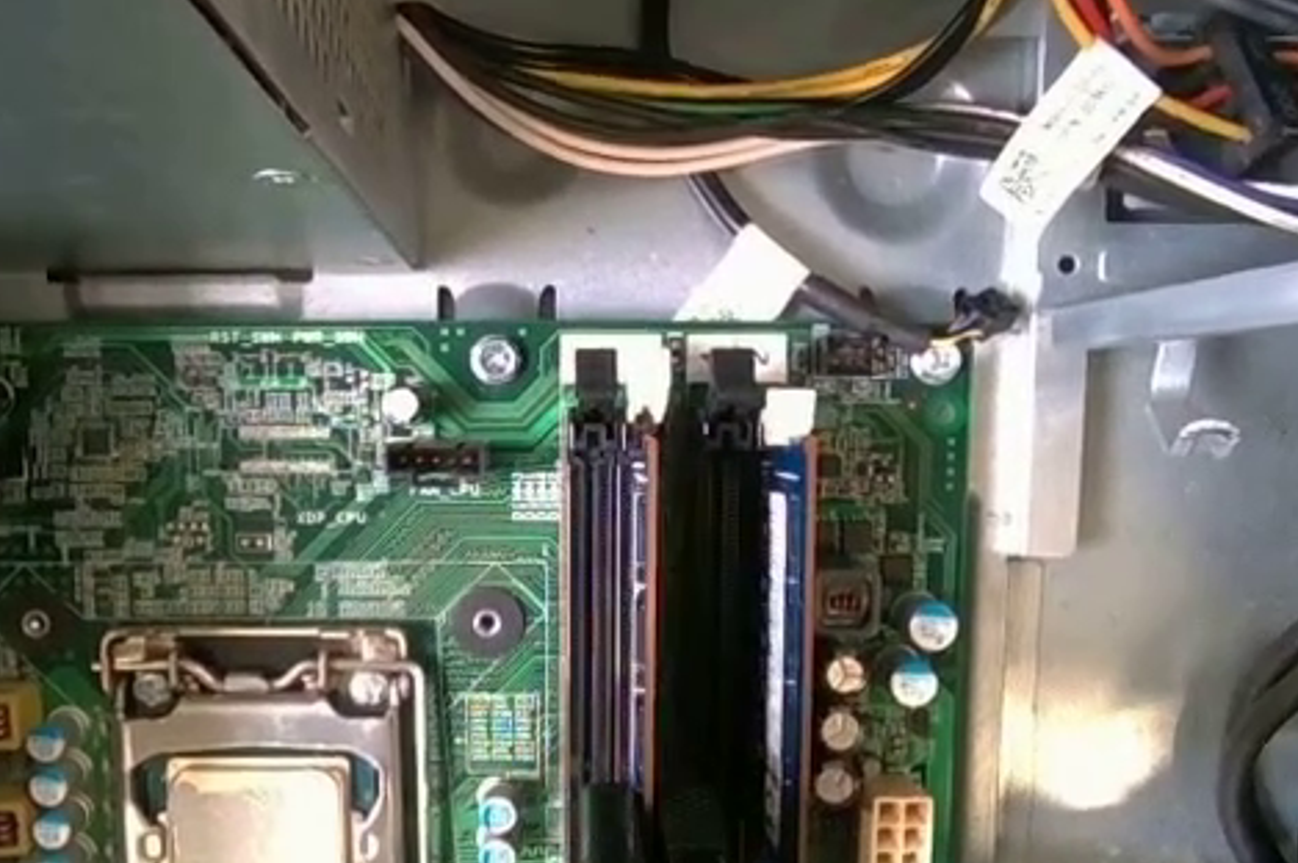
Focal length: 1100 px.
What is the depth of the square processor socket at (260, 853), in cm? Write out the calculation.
True size ≈ 3.1 cm
Opposite edges: (167, 853), (352, 853)
Size in pixels = 352 - 167 = 185 px
Distance from the camera = focal length * true size / size in pixels = 1100 * 3.1 / 185 = 18.4 cm
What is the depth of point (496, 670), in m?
0.184
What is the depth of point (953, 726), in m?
0.192
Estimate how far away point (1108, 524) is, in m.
0.201
